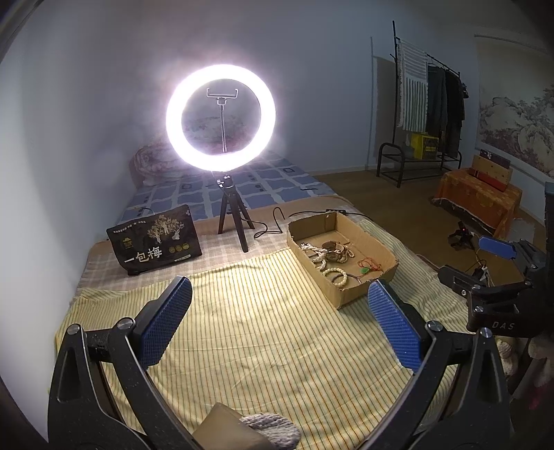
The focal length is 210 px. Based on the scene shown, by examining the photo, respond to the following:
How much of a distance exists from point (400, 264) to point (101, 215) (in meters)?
1.059

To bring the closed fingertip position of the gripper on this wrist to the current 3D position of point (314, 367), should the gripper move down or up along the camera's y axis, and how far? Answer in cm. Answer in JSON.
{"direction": "down", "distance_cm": 21.0}

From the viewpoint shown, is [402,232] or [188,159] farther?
[402,232]

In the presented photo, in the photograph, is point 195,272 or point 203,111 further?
point 195,272

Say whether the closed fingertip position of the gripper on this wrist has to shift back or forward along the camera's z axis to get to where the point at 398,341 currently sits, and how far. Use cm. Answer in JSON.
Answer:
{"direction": "back", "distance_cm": 5.9}

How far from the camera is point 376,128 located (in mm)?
2055

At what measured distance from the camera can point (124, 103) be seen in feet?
2.966

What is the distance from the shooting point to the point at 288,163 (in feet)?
4.472

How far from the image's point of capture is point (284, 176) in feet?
3.780

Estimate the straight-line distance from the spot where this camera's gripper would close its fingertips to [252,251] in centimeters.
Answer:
44.3

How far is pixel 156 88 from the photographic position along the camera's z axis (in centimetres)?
122.2

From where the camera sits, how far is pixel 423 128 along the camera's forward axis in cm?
174.3

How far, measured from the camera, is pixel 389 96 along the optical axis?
74.81 inches

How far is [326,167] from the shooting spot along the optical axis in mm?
2112

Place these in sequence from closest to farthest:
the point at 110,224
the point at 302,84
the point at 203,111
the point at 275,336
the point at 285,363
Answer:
the point at 285,363, the point at 275,336, the point at 203,111, the point at 110,224, the point at 302,84

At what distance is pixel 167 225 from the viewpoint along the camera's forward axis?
0.482 m

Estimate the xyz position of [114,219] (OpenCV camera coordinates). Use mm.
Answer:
(-746, 3, 766)

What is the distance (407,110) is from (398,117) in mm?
137

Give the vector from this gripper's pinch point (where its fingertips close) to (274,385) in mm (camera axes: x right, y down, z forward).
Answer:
(-5, 228, 130)

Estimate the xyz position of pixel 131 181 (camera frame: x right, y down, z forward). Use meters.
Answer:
(-0.859, -0.215, 1.023)

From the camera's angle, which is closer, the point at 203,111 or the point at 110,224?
the point at 203,111

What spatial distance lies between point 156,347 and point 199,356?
1.048 ft

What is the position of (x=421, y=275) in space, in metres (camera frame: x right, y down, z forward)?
(0.361, 0.142, 0.434)

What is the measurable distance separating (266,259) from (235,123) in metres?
0.344

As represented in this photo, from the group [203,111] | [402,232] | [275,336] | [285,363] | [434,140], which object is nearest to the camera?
[285,363]

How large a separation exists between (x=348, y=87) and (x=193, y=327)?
222.6 cm

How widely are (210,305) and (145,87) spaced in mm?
1671
